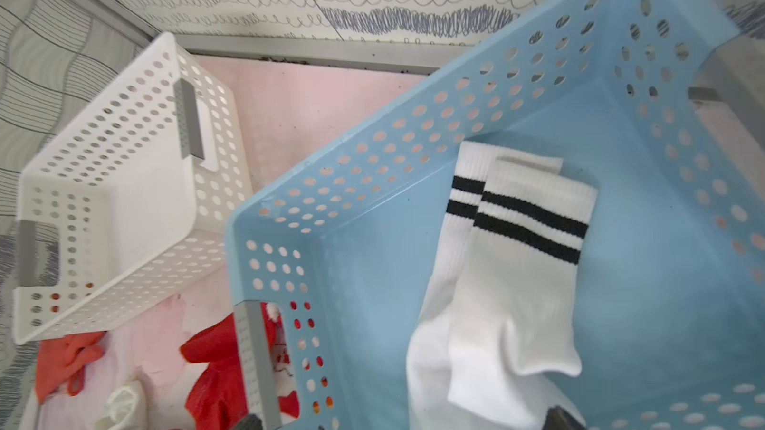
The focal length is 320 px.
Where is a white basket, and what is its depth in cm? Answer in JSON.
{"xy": [139, 182], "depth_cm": 43.2}
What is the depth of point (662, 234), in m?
0.20
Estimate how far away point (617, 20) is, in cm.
17.9
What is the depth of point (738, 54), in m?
0.13
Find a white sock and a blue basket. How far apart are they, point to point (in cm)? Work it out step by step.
White sock: pixel (513, 245), depth: about 21.6 cm
Blue basket: pixel (712, 390), depth: about 16.6 cm
Gap across the image: about 11.2 cm
Depth gap = 21.6 - 16.6 = 5.0 cm
Total distance = sqrt(gap across the image^2 + depth gap^2) = sqrt(11.2^2 + 5.0^2) = 12.3 cm
